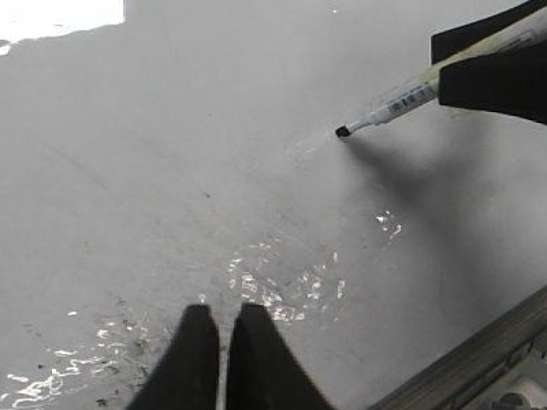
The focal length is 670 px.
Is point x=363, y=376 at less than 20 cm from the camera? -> no
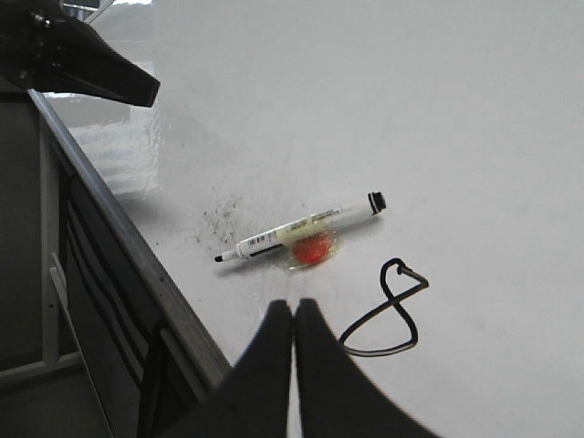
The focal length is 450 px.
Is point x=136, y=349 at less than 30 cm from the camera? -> no
